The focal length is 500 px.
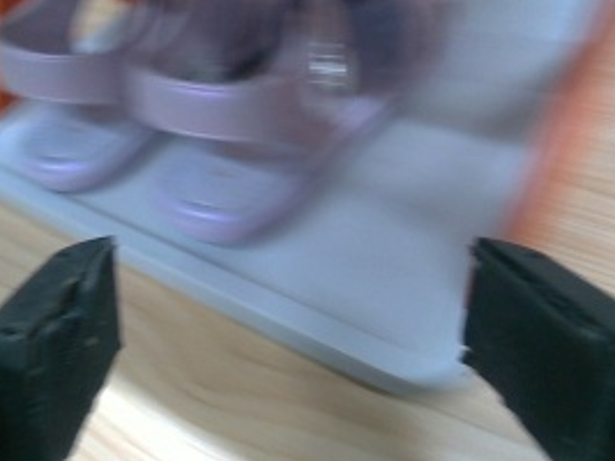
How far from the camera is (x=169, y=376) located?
0.506ft

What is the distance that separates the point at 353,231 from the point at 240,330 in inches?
2.02

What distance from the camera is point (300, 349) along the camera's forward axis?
15.5 cm

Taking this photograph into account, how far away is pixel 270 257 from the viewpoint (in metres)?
0.171

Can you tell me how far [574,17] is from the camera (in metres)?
0.245

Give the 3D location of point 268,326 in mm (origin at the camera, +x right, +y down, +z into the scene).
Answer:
(-13, 30, 158)

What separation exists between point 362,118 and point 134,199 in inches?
3.83

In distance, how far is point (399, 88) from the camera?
8.55 inches

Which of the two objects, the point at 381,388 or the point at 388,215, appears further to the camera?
the point at 388,215

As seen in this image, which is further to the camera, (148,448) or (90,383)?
(148,448)

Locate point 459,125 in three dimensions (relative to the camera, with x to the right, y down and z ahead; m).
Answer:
(0.059, -0.041, 0.205)

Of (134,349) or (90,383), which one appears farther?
(134,349)

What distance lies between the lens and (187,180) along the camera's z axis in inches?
7.74

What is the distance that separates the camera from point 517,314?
0.274 feet

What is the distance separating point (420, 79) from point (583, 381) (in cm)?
17.7

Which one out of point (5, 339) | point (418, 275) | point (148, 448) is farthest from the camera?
point (418, 275)

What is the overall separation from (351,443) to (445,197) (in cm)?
9.0

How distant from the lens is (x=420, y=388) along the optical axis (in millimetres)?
140

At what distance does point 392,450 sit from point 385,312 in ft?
0.128

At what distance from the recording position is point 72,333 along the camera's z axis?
0.069m

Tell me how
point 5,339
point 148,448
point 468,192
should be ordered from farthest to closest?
point 468,192 > point 148,448 > point 5,339

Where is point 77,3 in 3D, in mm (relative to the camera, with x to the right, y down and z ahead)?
(-96, -95, 200)

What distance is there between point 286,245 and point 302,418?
5.7cm
